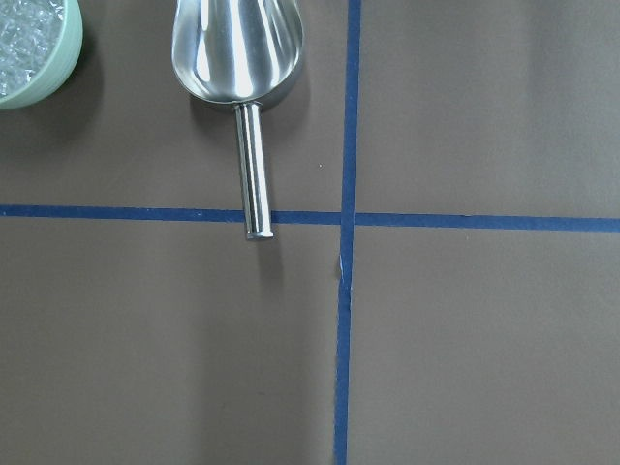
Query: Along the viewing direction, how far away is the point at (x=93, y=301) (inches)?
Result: 14.4 in
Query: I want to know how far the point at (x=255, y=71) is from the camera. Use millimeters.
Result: 330 mm
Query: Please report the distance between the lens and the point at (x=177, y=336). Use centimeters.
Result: 35.8 cm
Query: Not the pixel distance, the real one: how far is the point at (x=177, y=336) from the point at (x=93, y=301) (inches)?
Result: 3.0 in
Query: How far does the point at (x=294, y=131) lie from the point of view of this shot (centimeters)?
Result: 35.4 cm
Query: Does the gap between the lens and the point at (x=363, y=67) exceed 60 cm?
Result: No
